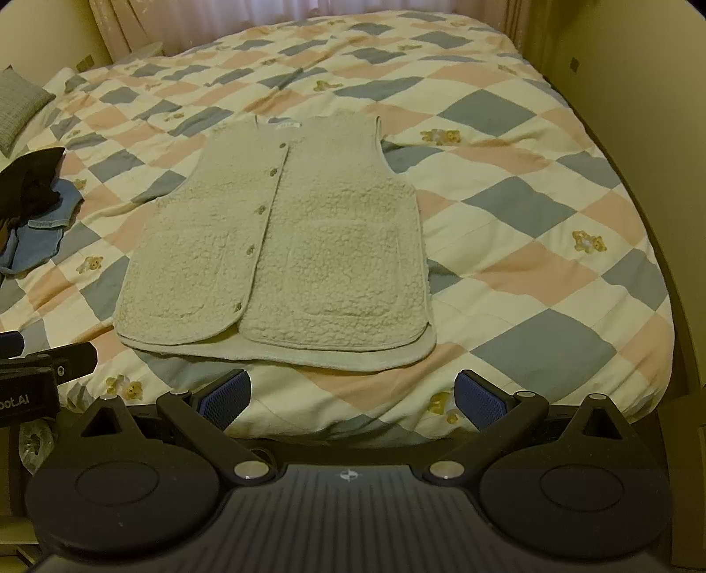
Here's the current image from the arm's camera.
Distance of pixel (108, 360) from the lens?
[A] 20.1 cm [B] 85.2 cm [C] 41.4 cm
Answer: C
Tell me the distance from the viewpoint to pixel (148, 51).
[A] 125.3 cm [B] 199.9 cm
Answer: A
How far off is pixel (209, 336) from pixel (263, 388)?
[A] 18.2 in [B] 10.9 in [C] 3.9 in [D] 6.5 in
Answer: C
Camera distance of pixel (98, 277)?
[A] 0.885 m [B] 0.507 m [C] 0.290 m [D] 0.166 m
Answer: B
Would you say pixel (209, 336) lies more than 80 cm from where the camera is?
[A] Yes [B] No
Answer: B
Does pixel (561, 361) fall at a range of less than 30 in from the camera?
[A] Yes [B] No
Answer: A
